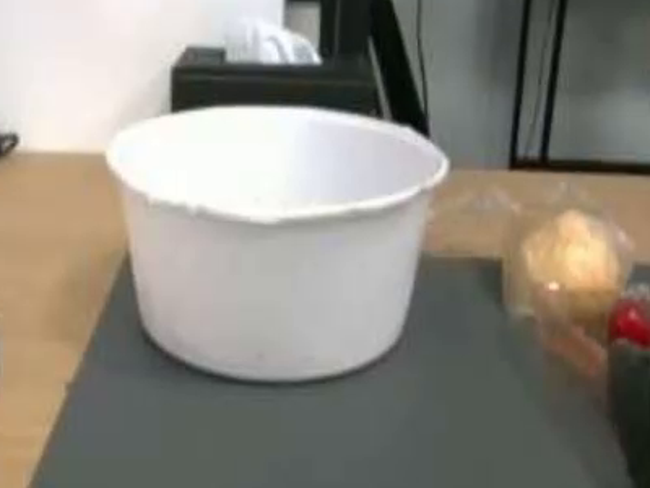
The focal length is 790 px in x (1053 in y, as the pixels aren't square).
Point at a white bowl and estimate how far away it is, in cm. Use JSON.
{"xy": [277, 220], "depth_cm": 44.2}
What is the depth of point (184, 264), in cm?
47.0
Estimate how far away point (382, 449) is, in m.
0.444
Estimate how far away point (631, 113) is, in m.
2.858
